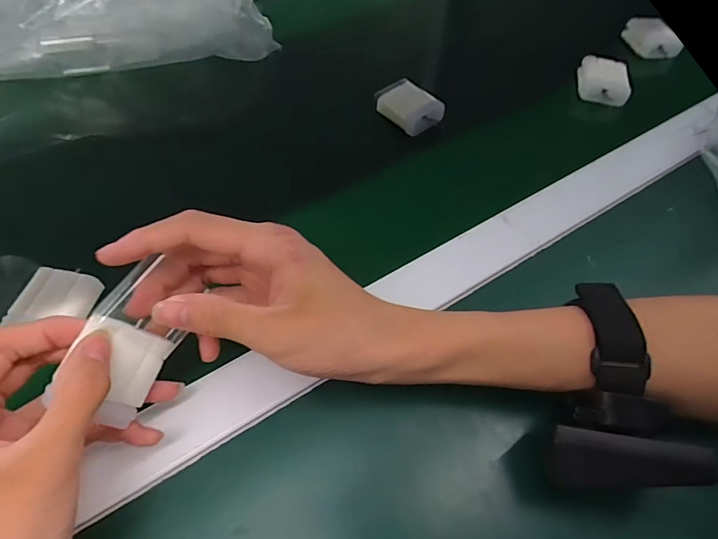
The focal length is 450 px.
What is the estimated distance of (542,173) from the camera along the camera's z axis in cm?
36.3

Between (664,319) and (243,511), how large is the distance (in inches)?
15.42

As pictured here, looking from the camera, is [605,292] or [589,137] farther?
[589,137]

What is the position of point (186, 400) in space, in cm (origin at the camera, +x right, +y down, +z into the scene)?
(-10.2, 7.8, 26.7)

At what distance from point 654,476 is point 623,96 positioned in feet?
1.061

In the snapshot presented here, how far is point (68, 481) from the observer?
187 mm

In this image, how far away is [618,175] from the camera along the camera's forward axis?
0.369m

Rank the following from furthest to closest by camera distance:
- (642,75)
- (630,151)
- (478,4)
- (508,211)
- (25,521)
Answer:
(478,4)
(642,75)
(630,151)
(508,211)
(25,521)

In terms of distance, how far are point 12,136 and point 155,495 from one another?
0.476 meters

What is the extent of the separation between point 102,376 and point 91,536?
0.969 ft

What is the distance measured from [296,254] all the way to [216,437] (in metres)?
0.120

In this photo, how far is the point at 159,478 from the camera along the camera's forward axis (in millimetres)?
244

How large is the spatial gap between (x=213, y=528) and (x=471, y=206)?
1.228 feet

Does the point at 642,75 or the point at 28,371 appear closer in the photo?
the point at 28,371

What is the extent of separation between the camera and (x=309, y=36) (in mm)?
667

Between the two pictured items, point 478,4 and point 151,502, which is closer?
point 151,502

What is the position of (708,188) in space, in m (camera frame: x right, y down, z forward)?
(0.264, -0.061, 0.339)

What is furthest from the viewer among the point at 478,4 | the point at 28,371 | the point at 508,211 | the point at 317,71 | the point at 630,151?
the point at 317,71

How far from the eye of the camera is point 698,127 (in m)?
0.377

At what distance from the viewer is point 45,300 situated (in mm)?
288

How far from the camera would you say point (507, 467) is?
0.995 feet

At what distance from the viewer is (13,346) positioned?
8.23 inches

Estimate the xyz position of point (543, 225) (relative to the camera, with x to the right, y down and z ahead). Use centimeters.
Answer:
(13.7, -3.3, 33.4)
